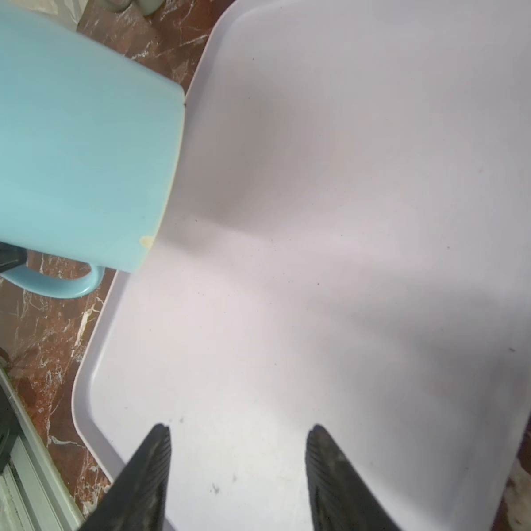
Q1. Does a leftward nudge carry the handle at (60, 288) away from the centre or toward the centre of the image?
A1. away from the centre

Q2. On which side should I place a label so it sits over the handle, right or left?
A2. left

